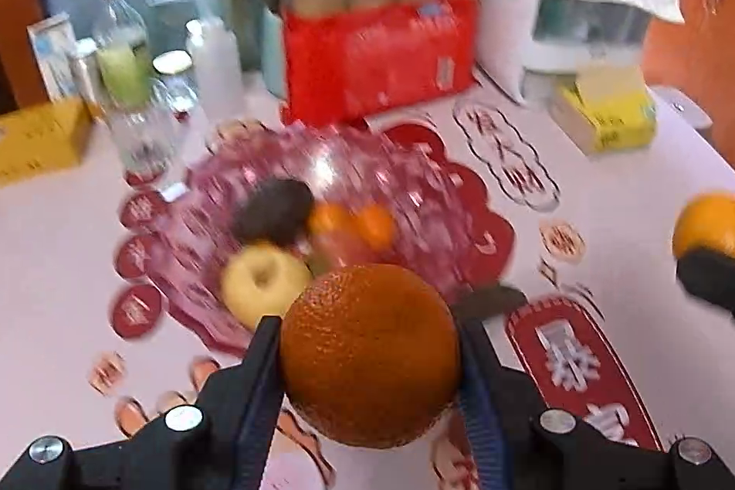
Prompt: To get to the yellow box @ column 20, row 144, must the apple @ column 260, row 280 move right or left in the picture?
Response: left

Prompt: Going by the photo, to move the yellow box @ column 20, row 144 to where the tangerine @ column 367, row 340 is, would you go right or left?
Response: right

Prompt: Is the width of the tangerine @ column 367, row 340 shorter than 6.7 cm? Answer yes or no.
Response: yes

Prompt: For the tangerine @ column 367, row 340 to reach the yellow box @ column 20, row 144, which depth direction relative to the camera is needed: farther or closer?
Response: farther

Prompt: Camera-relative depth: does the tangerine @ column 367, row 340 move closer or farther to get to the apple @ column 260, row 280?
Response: farther

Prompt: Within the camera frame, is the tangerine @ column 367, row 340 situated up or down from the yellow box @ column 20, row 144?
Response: down

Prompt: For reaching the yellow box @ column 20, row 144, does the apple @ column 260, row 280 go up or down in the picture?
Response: up

